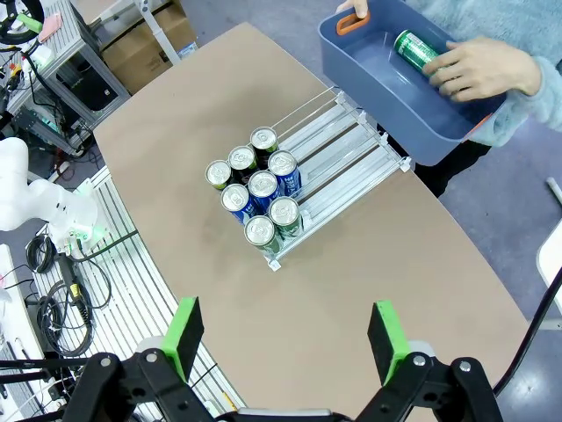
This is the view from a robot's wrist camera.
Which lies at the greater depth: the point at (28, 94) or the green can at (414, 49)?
the point at (28, 94)

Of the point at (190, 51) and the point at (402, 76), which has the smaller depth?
the point at (402, 76)

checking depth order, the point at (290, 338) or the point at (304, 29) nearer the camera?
the point at (290, 338)

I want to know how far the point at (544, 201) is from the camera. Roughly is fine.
1427 millimeters

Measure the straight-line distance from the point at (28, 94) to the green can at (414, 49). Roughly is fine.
1821 millimeters

